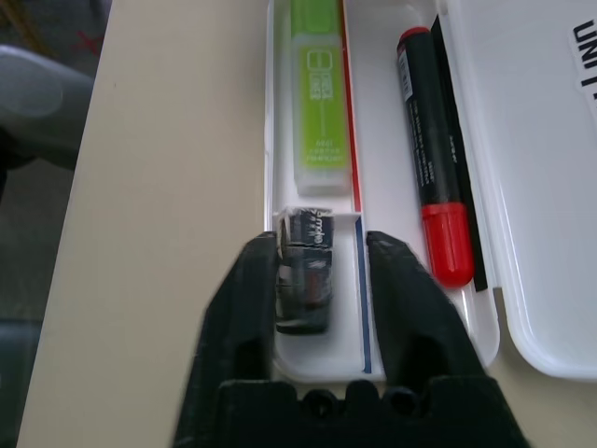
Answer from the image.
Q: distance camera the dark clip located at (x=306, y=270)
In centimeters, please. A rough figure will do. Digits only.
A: 12
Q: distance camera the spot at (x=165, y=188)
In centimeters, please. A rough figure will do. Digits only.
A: 16
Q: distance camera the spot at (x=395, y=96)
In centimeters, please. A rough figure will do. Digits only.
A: 18
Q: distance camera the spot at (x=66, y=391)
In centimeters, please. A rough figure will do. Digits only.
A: 14
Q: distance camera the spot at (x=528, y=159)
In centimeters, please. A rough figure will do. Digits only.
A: 14
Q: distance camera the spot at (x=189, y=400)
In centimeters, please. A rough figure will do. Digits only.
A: 7
